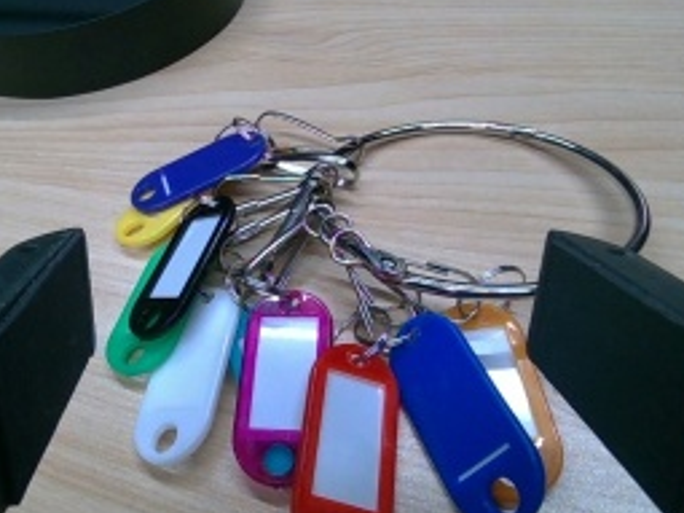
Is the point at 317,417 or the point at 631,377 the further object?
the point at 317,417

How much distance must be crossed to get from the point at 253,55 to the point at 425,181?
10.4 centimetres

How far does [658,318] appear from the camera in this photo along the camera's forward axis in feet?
0.253

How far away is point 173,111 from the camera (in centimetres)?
22.0

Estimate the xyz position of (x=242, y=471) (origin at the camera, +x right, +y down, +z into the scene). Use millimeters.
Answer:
(-23, 48, 130)

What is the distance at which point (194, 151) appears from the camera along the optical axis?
0.189m

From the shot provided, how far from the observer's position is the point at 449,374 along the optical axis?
129 millimetres

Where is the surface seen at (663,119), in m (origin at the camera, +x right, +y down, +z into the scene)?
(0.101, -0.044, 0.200)

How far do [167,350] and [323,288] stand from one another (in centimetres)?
4.5

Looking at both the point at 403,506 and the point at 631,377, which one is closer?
the point at 631,377

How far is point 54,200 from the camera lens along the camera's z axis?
0.627ft

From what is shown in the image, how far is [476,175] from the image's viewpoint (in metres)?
0.187

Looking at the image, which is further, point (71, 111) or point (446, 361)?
point (71, 111)

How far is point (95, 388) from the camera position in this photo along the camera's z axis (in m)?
0.144

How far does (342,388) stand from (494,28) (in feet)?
0.569

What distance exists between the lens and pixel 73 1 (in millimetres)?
290

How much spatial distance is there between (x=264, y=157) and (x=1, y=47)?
127 millimetres
